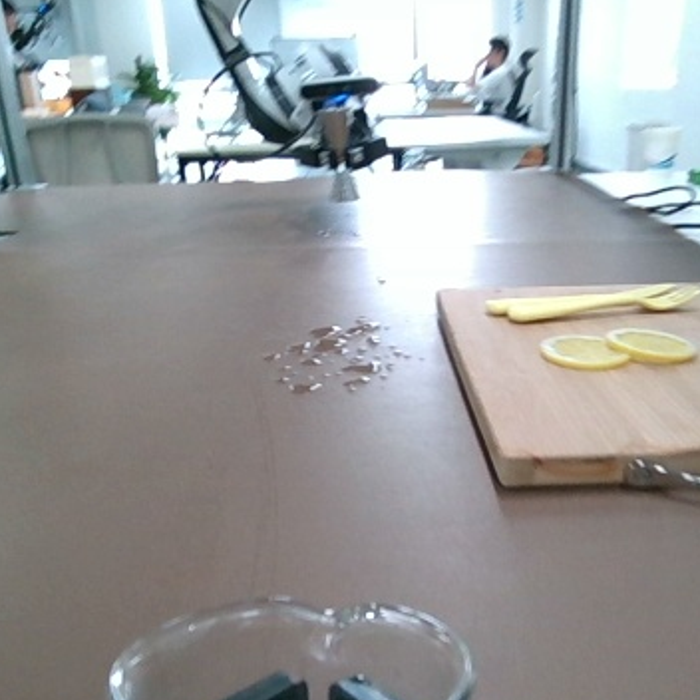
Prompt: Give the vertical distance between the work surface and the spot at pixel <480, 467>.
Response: It's 0.0 cm up.

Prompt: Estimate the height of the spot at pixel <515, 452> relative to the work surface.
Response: Its height is 1.8 cm.

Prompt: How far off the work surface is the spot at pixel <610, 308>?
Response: Its height is 1.9 cm.

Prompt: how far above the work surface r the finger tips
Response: The tips are 6.7 cm up.

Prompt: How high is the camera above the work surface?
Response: It's 18.6 cm up.

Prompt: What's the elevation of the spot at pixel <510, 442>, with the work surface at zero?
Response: Its height is 1.9 cm.

